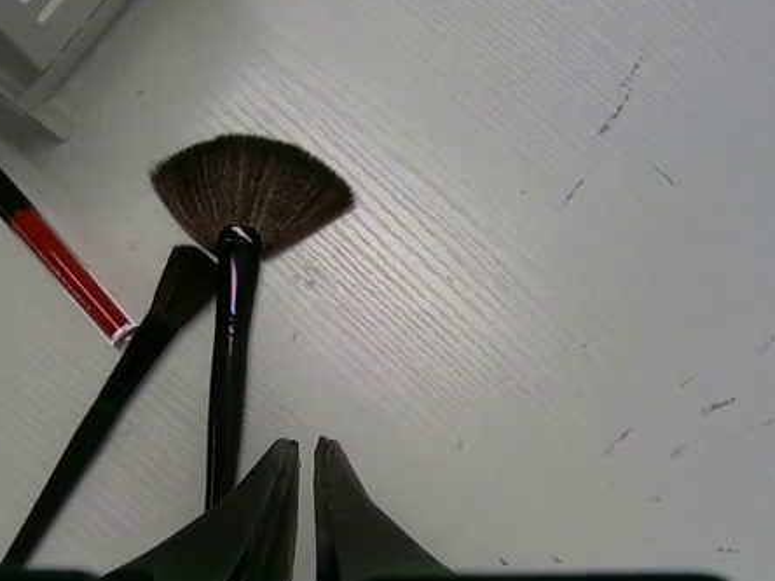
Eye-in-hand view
Is the white organizer at x=18, y=13 located on the left relative to the gripper in this image? Reply YES or NO.
YES

To grab the fan brush at x=248, y=196, do I steer left or right?
left

From the fingertips, how far forward (along the gripper axis) is the white organizer at x=18, y=13?
around 15.6 centimetres

